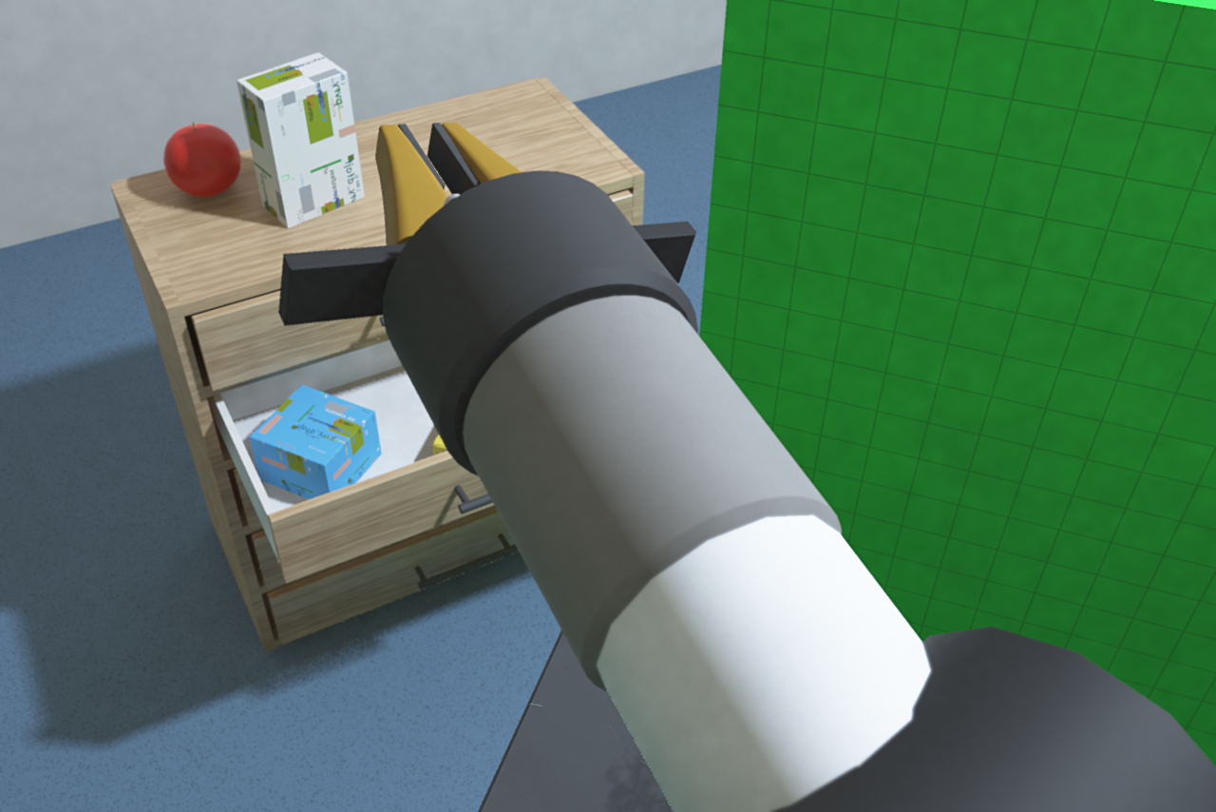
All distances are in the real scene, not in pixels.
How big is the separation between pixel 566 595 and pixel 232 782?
4.608 feet

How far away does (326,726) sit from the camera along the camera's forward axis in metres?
1.556

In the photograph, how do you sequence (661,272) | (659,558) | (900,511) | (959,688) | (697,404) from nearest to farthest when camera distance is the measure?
1. (959,688)
2. (659,558)
3. (697,404)
4. (661,272)
5. (900,511)

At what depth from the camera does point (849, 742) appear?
194 millimetres

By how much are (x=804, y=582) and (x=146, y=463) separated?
6.015ft

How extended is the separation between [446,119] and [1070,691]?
56.07 inches

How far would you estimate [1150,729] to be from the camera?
7.44 inches

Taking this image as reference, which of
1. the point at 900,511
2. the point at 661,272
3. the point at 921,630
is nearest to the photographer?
the point at 661,272

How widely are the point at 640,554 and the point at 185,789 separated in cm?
143.6

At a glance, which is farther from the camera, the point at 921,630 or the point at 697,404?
the point at 921,630

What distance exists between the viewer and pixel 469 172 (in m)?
0.328

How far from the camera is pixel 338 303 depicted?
0.946 ft

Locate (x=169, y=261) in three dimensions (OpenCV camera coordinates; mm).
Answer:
(-463, -152, 1308)

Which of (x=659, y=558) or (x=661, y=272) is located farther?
(x=661, y=272)

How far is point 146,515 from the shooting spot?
1.813m

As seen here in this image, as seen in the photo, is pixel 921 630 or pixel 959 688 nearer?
pixel 959 688

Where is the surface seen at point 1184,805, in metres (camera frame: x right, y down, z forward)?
(0.086, 0.059, 0.184)

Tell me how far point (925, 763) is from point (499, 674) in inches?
57.97

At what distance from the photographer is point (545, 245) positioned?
26.5 centimetres

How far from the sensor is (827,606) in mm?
211

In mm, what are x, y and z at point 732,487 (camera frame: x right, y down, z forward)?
(23, 15, 225)

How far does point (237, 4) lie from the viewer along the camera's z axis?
7.323ft

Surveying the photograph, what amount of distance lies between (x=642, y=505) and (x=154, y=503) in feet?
5.732
